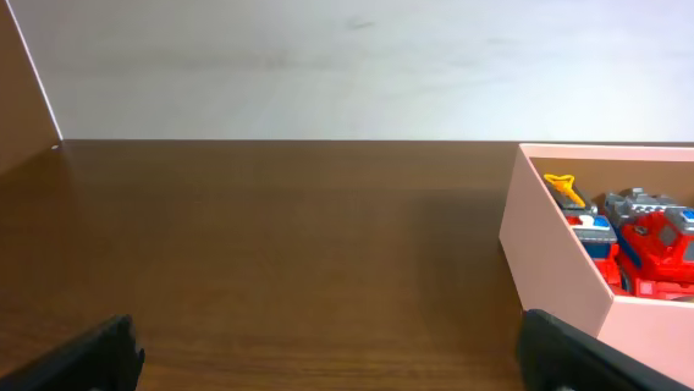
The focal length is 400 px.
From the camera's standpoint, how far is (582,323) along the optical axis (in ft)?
0.735

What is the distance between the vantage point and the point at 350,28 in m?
0.557

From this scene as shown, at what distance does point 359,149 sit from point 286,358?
0.377 meters

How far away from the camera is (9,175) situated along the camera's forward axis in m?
0.563

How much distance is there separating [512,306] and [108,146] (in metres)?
0.651

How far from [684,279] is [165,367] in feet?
1.239

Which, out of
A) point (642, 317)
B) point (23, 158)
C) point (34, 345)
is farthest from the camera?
point (23, 158)

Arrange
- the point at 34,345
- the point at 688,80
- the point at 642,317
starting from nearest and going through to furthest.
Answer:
1. the point at 642,317
2. the point at 34,345
3. the point at 688,80

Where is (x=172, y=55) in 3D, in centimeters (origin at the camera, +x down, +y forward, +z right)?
(-21.5, 59.6, -26.7)

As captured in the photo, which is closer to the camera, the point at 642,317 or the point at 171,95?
the point at 642,317

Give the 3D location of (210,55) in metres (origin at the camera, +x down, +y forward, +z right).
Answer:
(-0.212, 0.591, -0.207)

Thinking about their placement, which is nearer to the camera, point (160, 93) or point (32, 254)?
point (32, 254)

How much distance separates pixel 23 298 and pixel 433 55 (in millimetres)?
553

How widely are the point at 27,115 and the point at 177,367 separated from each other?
1.888 ft

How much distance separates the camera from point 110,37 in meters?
0.590

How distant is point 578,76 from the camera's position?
565 mm

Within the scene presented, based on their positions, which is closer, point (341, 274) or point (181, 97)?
point (341, 274)

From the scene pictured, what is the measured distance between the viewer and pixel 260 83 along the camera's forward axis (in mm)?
606

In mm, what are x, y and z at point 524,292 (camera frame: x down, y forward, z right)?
(78, 325, 143)

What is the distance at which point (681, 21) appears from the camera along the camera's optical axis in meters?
0.520

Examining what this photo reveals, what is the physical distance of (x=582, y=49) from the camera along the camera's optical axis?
1.794 feet

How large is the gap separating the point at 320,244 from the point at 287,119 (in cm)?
29.4

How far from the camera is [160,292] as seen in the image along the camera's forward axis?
34.7 cm
